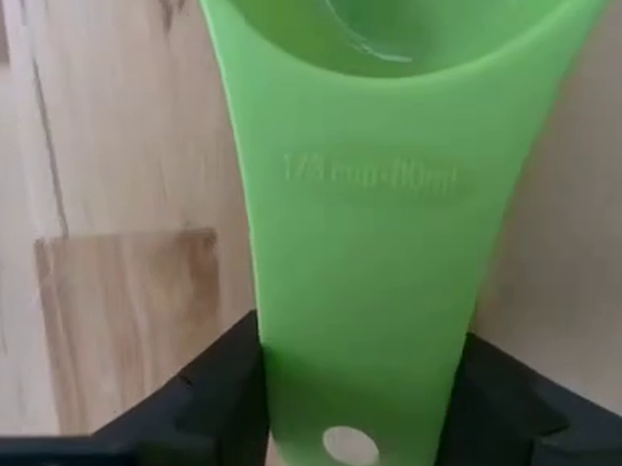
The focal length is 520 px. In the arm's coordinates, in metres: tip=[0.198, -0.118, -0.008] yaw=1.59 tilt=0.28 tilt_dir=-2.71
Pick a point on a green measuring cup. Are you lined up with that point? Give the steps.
Green measuring cup: pixel (381, 123)
Spot straight below the gripper: (348, 334)
Gap right in the image ≈ 0.005 m
Gap up in the image ≈ 0.038 m
Image right, in the arm's axes = (cos(yaw), sin(yaw)) = (cos(1.59), sin(1.59)) = (-0.019, 1.000)
Image up, in the arm's axes = (-sin(yaw), cos(yaw)) = (-1.000, -0.019)
Move = gap right · image right + gap up · image up = 0.005 · (-0.019, 1.000) + 0.038 · (-1.000, -0.019) = (-0.038, 0.004) m
New position = tip + move = (0.198, -0.118) + (-0.038, 0.004) = (0.160, -0.114) m
Distance to move = √((-0.038)² + 0.004²) = 0.038 m
Lined up (within 0.02 m)? 0.038 ≥ 0.02, so no
